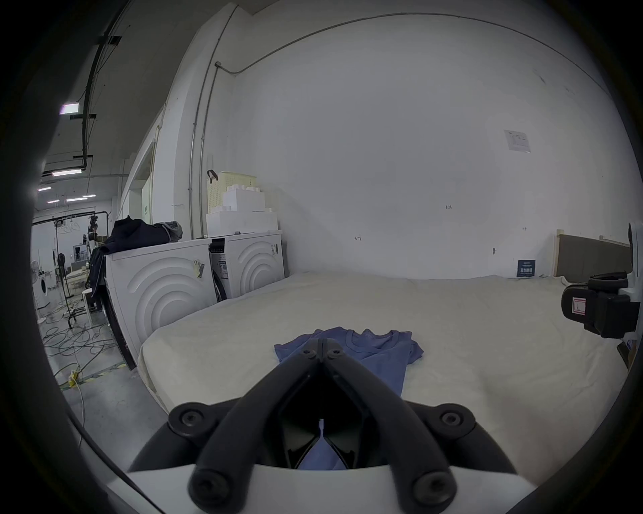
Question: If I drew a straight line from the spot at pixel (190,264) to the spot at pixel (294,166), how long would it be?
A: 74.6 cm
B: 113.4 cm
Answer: B

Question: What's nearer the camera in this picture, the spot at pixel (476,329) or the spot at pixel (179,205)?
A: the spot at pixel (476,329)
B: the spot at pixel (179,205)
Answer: A

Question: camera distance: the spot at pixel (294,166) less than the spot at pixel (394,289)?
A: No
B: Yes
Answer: A

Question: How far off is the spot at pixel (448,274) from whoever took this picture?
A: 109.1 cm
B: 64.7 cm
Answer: A

